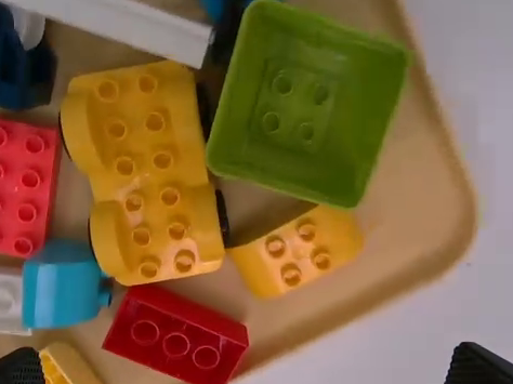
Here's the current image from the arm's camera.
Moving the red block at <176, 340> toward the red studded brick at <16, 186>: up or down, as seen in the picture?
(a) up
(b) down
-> a
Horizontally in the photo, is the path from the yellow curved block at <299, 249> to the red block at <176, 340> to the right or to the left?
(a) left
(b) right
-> a
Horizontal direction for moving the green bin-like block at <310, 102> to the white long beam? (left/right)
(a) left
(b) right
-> a
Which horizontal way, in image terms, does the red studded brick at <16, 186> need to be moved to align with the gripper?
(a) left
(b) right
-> b
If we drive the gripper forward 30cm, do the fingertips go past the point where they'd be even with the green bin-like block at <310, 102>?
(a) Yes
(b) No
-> a
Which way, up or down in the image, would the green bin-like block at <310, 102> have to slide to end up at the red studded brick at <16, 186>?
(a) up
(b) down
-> b
